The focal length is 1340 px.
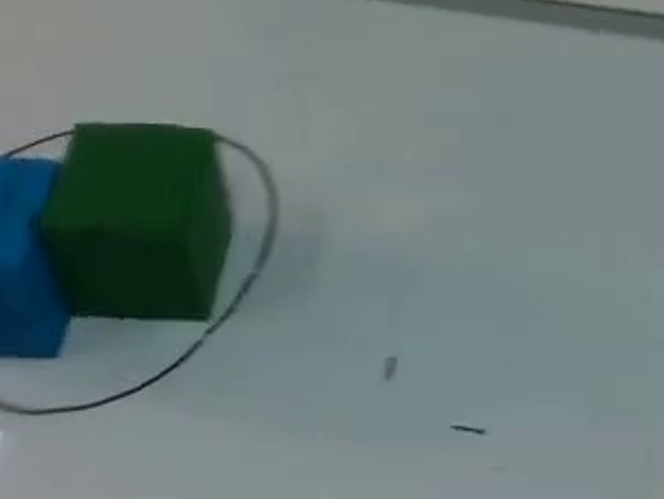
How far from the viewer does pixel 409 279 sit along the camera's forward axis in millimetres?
491

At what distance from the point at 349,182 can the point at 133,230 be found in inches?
4.26

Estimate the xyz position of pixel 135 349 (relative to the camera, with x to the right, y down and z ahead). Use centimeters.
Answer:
(-6.9, 3.6, 48.0)

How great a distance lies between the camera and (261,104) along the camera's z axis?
56.0 centimetres

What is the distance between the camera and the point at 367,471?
17.18 inches

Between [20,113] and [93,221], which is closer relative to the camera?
[93,221]

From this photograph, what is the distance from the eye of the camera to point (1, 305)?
457 millimetres

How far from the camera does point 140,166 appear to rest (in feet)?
1.52

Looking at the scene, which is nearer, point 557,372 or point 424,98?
point 557,372

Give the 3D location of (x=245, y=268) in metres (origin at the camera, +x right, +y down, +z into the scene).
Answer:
(-0.032, 0.007, 0.502)

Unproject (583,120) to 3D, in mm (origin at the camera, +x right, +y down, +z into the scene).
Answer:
(101, -52, 539)

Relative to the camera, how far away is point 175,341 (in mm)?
481

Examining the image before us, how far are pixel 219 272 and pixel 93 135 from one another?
0.214 feet

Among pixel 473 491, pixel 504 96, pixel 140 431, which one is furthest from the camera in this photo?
pixel 504 96

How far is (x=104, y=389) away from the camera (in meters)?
0.47

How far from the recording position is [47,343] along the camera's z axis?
475 mm

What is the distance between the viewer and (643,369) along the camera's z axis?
1.488ft

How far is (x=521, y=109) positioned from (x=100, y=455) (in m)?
0.22

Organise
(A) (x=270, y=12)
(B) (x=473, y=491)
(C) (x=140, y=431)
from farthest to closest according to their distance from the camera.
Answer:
1. (A) (x=270, y=12)
2. (C) (x=140, y=431)
3. (B) (x=473, y=491)

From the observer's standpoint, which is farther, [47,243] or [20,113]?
[20,113]

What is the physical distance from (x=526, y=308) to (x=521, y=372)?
0.095 feet

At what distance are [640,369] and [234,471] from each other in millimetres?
142

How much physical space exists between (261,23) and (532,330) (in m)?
0.20
